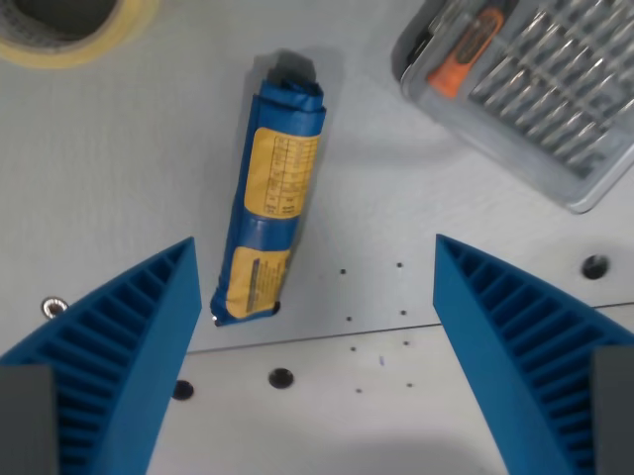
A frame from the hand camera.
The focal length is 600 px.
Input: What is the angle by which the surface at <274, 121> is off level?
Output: 21 deg
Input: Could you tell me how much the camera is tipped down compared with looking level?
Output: 63 deg
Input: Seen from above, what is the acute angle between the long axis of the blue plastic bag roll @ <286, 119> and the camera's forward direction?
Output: 16 deg
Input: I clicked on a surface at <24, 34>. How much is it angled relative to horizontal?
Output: 90 deg
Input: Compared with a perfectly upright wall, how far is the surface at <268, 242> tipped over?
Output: 78 deg
